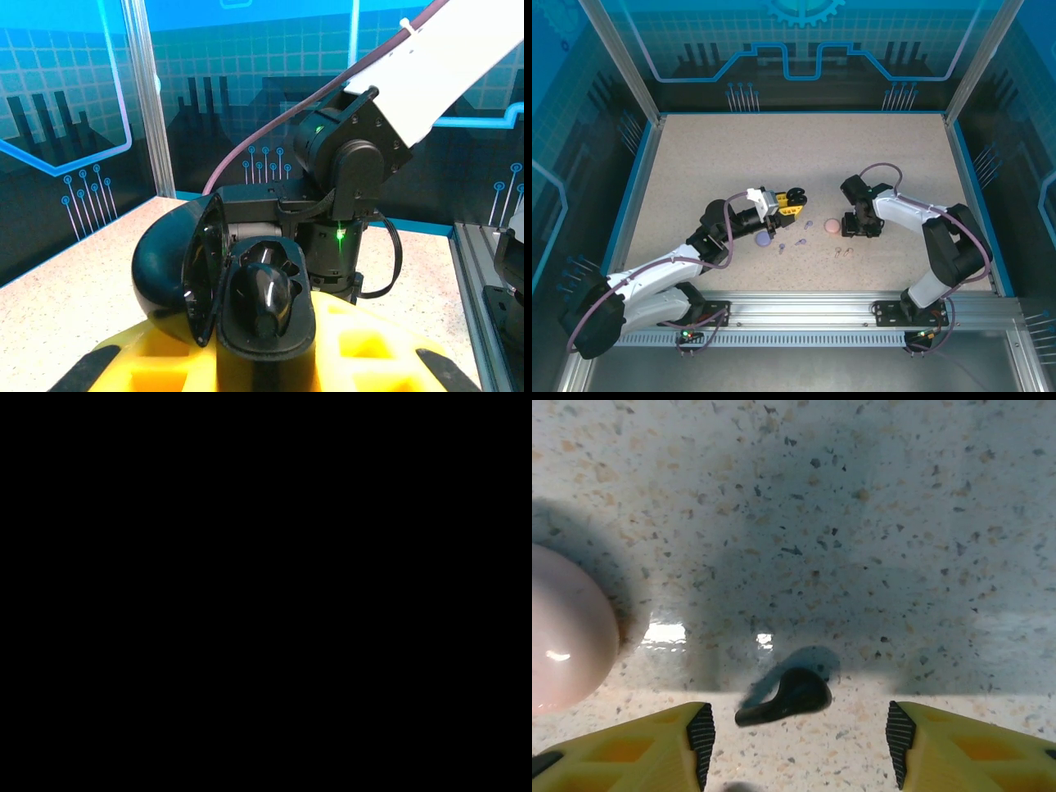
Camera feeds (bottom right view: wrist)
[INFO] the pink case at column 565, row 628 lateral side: left
